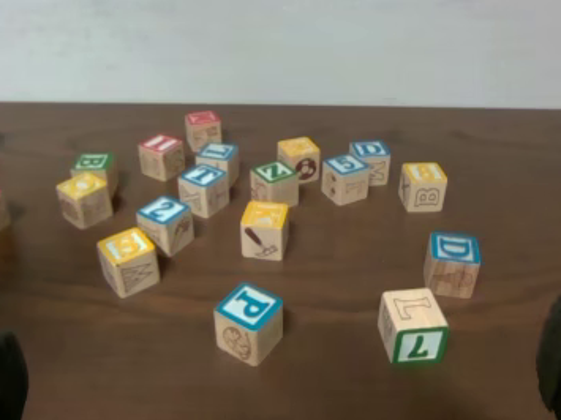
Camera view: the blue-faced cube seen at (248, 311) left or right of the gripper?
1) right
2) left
2)
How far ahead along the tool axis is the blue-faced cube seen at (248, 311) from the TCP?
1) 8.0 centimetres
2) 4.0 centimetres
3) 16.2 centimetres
3)
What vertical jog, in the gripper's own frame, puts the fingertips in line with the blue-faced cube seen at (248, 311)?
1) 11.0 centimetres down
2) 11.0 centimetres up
1)
